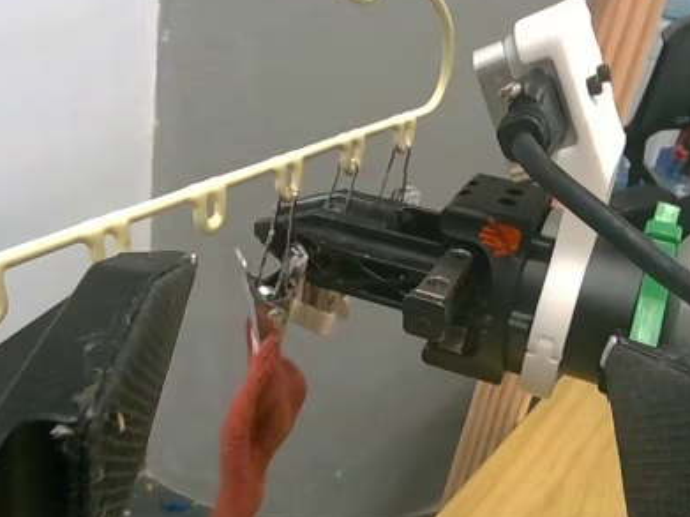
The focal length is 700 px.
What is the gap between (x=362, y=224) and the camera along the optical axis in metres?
0.214

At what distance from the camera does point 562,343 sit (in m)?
0.195

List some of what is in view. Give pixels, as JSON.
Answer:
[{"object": "slanted red sock", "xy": [239, 463]}]

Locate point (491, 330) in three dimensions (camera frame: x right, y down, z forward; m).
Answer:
(0.043, 0.021, 0.204)

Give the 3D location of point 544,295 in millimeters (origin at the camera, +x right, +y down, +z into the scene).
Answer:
(56, 10, 194)

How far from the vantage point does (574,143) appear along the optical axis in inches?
7.49

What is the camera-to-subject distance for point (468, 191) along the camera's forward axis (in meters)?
0.211

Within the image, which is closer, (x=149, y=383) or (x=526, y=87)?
(x=149, y=383)

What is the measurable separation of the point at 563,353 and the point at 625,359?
3.72 inches

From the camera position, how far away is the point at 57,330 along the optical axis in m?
0.073

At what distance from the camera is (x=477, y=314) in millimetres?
204

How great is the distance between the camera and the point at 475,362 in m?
0.211

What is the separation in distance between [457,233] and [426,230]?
0.012 metres

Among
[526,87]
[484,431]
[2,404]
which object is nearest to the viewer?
[2,404]

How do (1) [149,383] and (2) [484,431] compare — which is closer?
(1) [149,383]

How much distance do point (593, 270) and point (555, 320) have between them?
0.68 inches

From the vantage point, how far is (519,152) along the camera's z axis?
0.159 m

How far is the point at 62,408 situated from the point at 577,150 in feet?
0.531
